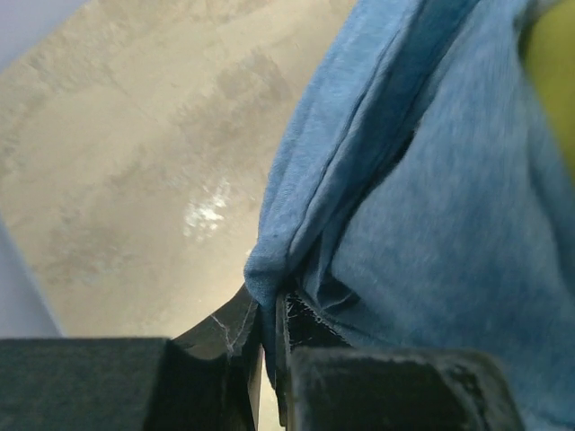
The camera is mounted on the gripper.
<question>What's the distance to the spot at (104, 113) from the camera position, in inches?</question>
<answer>~17 inches</answer>
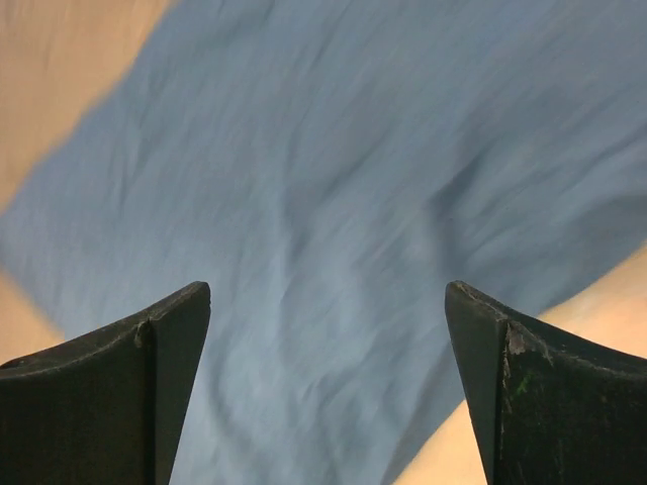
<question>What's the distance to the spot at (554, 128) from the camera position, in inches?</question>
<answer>~7 inches</answer>
